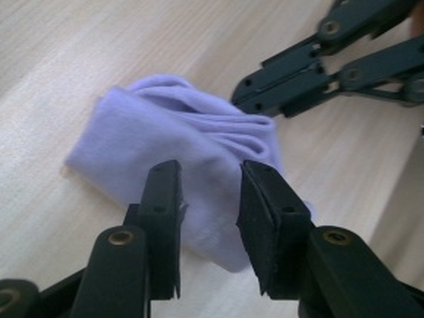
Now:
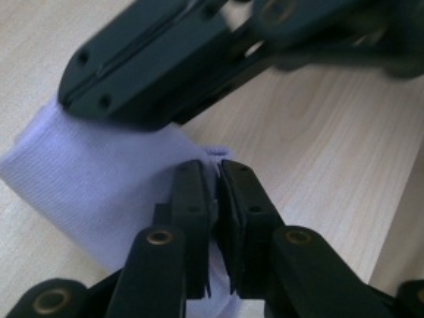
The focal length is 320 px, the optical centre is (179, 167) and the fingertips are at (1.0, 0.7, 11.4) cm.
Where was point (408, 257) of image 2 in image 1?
[390, 246]
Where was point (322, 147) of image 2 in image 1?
[334, 138]
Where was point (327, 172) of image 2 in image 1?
[337, 160]
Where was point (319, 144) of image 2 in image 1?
[332, 135]
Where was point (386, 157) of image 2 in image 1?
[384, 153]
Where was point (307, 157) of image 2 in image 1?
[322, 146]
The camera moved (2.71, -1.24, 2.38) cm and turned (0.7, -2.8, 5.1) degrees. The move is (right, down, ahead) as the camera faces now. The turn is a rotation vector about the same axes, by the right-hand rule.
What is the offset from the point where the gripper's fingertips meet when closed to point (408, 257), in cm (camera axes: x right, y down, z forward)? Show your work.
Same point in image 1: (390, 246)
Lens distortion: small
With the camera's turn undone = (390, 246) rotated by (-0.7, 2.8, -5.1) degrees = (421, 232)
Parallax in y = 232 - 257 = -25 px
Pixels from centre = 232 - 167 = 65 px
Depth = (focal length × move down - pixels from centre × move ahead) / parallax = (320 × (-1.24) - 65 × 2.38) / (-25) = (-396.8 - 154.7) / (-25) = -551.5 / (-25) = 22.1 cm
Right of the camera ≈ 16.0 cm
Down from the camera ≈ 6.3 cm
Offset = (right, down, depth) - fingertips = (16.0, 6.3, 22.1) - (1.0, 0.7, 11.4) = (15.0, 5.6, 10.7) cm
Between the fingers? no
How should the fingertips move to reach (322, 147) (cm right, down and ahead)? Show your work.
Same point in image 1: (334, 138)
Lens distortion: small, but the parallax is too slight for a reliable depth
Depth ≈ 15.7 cm
Right of the camera = (x - centre x) × depth / focal length = (322 - 179) × 15.7 / 320 = 7.0 cm
Down from the camera = (y - centre y) × depth / focal length = (147 - 167) × 15.7 / 320 = -1.0 cm
Offset = (right, down, depth) - fingertips = (7.0, -1.0, 15.7) - (1.0, 0.7, 11.4) = (6.0, -1.7, 4.3) cm
Between the fingers? no
